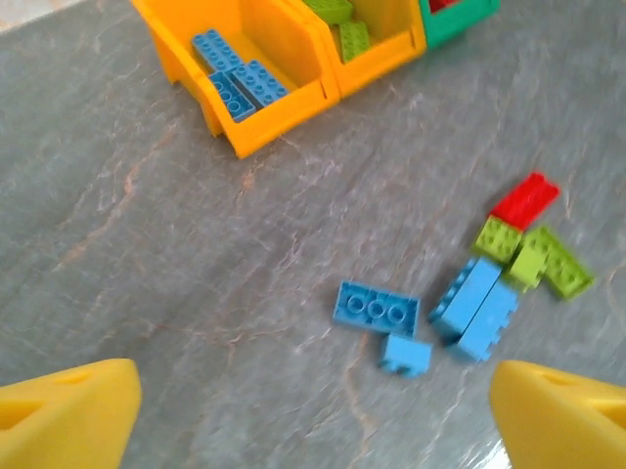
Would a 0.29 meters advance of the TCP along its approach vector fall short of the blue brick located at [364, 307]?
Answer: No
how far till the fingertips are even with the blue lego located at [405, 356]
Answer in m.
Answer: 0.144 meters
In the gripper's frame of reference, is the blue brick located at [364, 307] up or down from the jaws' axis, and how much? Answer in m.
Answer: Down by 0.110 meters
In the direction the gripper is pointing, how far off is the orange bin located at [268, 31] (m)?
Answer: 0.386 meters
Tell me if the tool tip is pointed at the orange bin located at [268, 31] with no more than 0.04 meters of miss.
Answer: No
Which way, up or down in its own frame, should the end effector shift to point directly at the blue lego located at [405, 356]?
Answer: Down
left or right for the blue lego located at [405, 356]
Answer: Right
